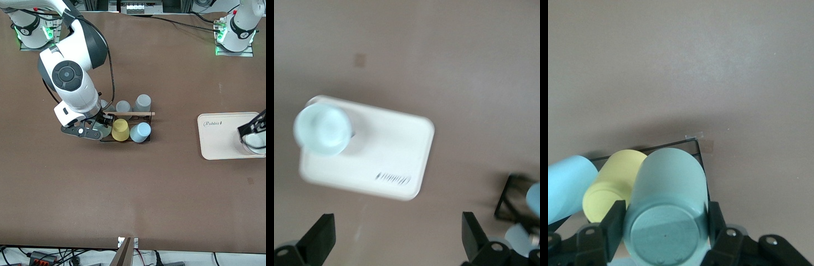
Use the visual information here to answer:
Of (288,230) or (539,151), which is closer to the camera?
(539,151)

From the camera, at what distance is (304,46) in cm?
48.7

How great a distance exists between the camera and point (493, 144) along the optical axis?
21.01 inches

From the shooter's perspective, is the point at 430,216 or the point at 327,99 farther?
the point at 430,216

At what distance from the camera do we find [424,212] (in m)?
0.58

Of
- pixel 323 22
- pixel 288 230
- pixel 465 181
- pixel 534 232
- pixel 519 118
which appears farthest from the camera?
pixel 288 230

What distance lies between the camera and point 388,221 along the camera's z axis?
1.934ft

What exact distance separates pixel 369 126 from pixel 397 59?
0.17 m

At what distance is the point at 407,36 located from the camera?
1.568ft

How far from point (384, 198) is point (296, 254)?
485 millimetres

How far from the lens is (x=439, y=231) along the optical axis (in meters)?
0.59

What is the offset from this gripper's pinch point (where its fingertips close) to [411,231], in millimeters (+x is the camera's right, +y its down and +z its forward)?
(19, 213, 433)

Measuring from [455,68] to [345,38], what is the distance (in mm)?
257

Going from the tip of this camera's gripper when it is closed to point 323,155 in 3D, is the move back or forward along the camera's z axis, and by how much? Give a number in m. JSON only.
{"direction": "forward", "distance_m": 0.325}

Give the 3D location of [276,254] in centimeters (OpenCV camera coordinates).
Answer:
(-6.2, 5.8, 10.3)

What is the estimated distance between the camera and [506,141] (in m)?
0.53

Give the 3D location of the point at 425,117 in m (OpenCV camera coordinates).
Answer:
(0.045, -0.038, 0.520)

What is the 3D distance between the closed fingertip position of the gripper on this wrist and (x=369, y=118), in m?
0.38

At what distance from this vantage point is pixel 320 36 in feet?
1.58

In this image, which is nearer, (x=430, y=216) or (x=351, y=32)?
(x=351, y=32)

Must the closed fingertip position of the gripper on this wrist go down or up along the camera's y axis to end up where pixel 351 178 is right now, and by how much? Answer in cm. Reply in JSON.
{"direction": "down", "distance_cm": 5.3}

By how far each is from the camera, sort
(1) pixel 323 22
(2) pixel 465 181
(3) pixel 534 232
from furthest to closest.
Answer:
(2) pixel 465 181, (1) pixel 323 22, (3) pixel 534 232

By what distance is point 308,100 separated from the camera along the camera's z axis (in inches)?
20.29

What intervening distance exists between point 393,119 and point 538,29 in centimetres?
38.5

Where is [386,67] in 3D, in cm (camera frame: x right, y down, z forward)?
(-4.7, -14.9, 49.5)

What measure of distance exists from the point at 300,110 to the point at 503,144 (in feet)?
1.65

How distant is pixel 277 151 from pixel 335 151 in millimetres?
173
